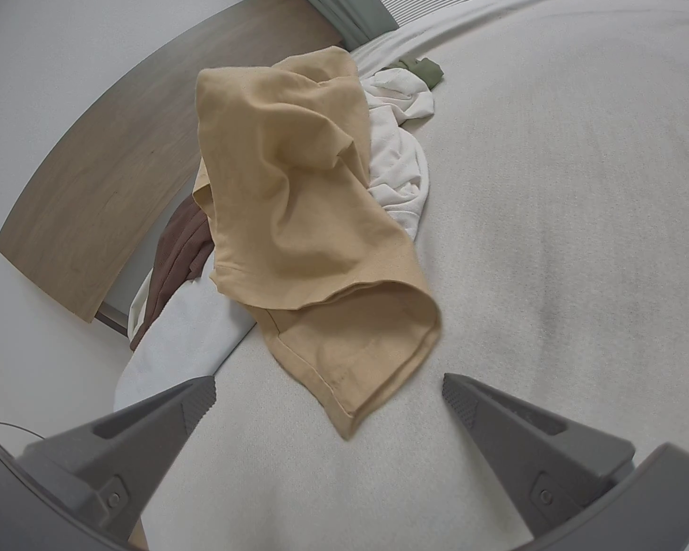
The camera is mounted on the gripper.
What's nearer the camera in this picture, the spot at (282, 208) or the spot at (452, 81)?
the spot at (282, 208)
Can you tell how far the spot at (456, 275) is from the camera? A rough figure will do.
0.11 metres
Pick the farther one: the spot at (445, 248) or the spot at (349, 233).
the spot at (349, 233)
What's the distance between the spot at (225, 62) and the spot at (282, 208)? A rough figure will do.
0.88 metres
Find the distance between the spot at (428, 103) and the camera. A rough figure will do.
0.20 metres
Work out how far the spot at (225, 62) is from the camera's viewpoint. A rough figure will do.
0.59 metres
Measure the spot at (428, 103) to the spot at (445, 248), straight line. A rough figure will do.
0.17 metres
